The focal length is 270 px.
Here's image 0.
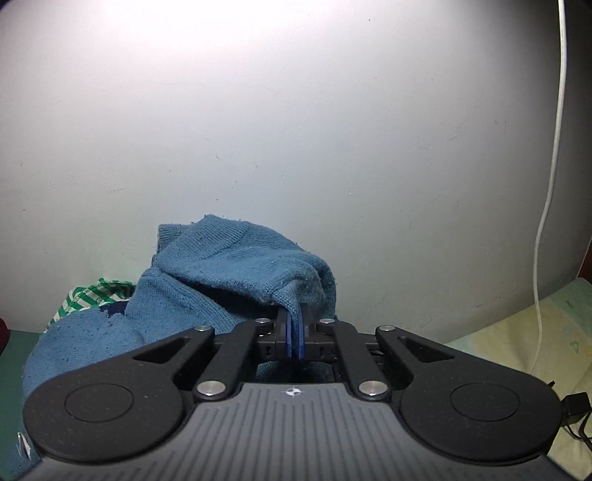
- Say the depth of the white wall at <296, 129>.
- 10.3 in
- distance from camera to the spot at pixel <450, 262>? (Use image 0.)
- 15.1 in
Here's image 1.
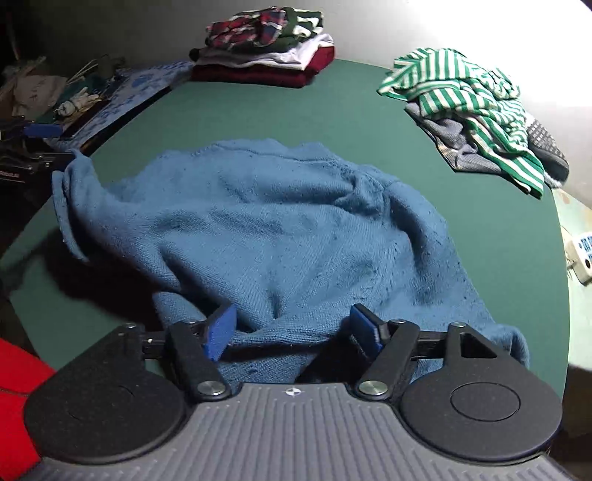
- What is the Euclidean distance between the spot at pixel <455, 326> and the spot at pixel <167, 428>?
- 3.7 in
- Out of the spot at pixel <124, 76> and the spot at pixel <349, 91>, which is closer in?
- The spot at pixel <349, 91>
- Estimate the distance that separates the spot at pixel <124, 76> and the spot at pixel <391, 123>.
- 30.9 in
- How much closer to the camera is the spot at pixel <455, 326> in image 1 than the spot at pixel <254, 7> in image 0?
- 4.5 in
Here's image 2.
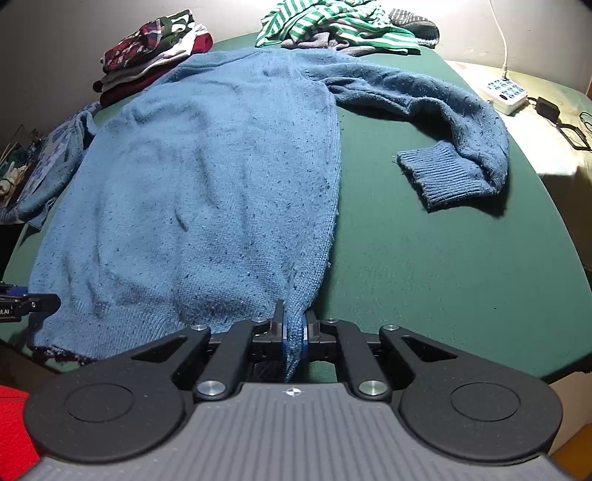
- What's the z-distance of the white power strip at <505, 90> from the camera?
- 17.3 in
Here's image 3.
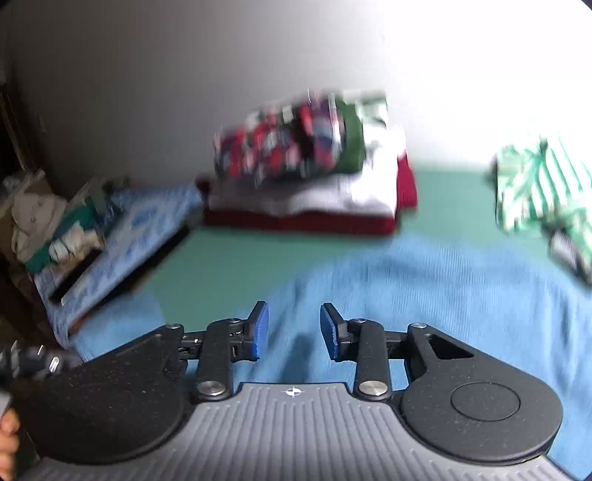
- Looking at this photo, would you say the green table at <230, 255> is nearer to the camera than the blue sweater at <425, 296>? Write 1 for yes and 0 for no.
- 0
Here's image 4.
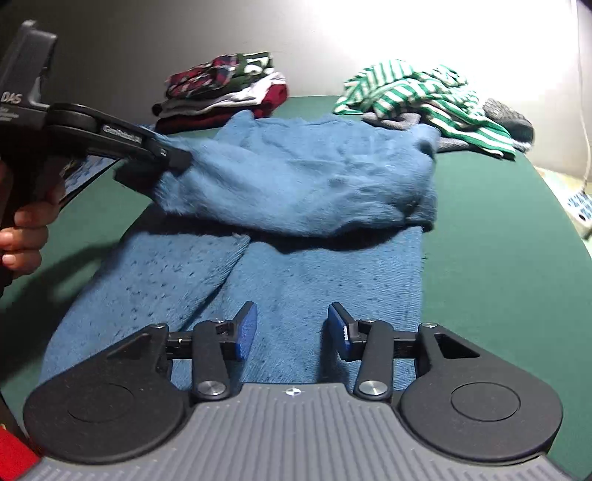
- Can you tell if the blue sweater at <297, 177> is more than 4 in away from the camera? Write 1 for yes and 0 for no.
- 1
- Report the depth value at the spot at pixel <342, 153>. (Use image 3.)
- 11.0 in
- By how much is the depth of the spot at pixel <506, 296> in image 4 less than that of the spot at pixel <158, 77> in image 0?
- 2.2 in
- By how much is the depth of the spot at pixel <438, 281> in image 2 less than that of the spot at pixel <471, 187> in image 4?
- 3.5 in
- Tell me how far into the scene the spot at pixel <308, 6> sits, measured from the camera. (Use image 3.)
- 13.1 in
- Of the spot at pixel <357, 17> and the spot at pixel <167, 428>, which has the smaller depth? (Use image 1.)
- The spot at pixel <167, 428>
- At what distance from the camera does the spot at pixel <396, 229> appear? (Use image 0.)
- 13.2 in
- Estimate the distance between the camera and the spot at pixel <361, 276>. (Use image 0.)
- 13.9 in
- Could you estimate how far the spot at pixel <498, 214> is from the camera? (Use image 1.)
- 10.7 in
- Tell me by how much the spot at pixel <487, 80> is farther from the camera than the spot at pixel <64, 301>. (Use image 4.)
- 10.0 in
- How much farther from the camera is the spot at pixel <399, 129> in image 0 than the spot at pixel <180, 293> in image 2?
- 3.8 in
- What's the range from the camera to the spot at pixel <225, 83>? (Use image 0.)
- 9.0 in
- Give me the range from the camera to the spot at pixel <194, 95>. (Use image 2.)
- 14.8 in
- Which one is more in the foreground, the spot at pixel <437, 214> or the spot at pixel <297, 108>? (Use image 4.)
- The spot at pixel <437, 214>
